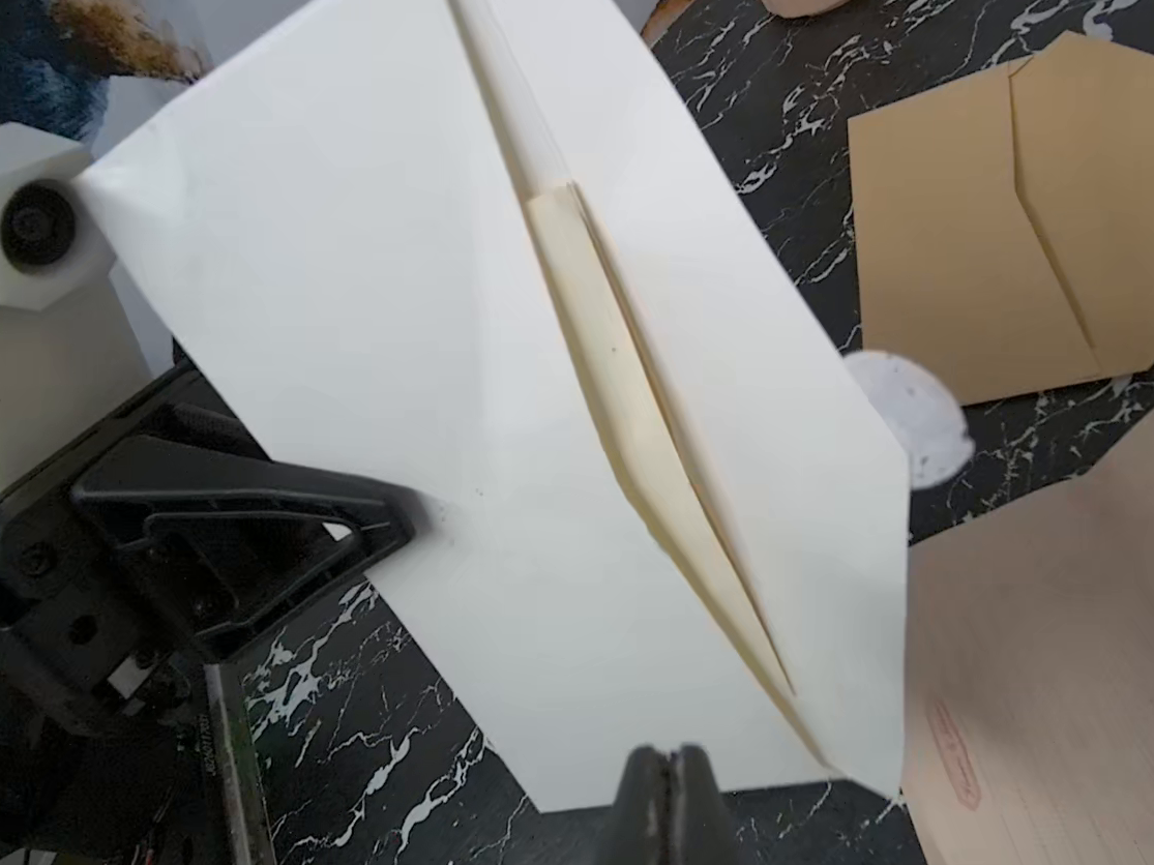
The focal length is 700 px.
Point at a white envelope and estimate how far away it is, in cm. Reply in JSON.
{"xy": [305, 210], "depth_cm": 14.1}
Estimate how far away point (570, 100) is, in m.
0.125
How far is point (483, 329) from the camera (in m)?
0.144
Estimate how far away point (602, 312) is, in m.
0.140
